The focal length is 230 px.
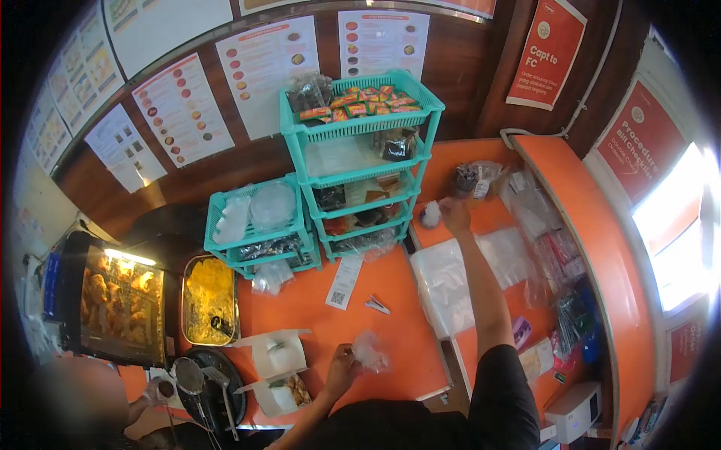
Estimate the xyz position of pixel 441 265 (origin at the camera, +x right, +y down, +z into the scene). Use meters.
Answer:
(0.263, 0.111, 0.762)

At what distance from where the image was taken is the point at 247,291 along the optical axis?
0.784 m

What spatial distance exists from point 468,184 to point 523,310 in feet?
1.641

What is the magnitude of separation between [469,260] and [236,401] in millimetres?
875

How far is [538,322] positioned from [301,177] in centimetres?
92.3

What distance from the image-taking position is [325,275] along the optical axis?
33.52 inches

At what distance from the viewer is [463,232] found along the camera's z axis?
55.1cm

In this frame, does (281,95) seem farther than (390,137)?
No

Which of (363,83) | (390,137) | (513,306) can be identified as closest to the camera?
(363,83)

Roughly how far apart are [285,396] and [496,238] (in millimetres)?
950

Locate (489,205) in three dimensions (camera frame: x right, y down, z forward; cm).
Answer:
(55.9, -12.2, 92.3)

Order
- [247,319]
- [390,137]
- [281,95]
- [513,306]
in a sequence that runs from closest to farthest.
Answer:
[281,95], [390,137], [513,306], [247,319]

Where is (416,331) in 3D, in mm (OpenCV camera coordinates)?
(182, 350, 754)

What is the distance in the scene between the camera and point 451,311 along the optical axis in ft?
2.269

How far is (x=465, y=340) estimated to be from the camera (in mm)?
638

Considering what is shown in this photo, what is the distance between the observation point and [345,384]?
1.575 ft

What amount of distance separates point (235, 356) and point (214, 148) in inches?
27.09

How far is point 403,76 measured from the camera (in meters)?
0.452

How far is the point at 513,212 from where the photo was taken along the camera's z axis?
865 millimetres

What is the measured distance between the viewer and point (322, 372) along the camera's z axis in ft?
2.194

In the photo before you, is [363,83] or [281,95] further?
[363,83]

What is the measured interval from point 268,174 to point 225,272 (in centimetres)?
45.0

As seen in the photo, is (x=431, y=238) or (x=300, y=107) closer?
(x=300, y=107)
